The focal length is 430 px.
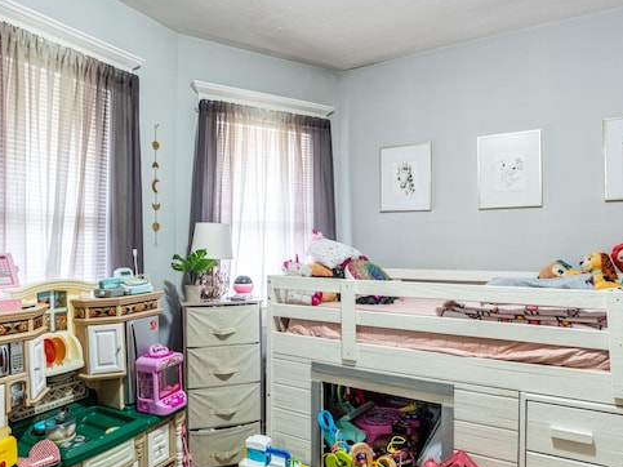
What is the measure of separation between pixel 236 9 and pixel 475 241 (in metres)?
2.21

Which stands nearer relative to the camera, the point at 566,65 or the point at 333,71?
the point at 566,65

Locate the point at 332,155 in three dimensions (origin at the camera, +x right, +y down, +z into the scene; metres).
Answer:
(0.17, -0.64, 3.61)

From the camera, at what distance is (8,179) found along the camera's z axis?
1886mm

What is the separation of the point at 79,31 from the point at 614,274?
322 centimetres

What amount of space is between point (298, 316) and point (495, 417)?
3.22ft

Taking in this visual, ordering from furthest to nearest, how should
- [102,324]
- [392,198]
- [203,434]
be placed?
[392,198]
[203,434]
[102,324]

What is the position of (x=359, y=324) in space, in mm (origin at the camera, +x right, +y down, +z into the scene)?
(227, 437, 2086)

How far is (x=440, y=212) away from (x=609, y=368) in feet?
5.78

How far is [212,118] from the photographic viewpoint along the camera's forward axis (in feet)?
9.70

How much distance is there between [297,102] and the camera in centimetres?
335

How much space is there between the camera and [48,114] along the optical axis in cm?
207

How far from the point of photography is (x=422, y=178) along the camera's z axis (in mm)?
3338

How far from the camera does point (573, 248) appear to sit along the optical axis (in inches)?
112

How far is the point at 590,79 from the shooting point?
9.19 ft

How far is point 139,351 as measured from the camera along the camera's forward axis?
8.07ft

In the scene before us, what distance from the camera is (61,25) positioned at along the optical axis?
2.09 metres

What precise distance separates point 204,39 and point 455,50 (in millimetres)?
1806

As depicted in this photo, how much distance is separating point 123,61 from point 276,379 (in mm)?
1988

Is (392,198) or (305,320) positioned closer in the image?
(305,320)

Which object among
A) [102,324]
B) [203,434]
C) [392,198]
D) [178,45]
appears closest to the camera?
[102,324]

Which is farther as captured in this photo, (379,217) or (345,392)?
(379,217)

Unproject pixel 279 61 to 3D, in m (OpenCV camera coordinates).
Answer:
(-0.25, -1.34, 3.38)
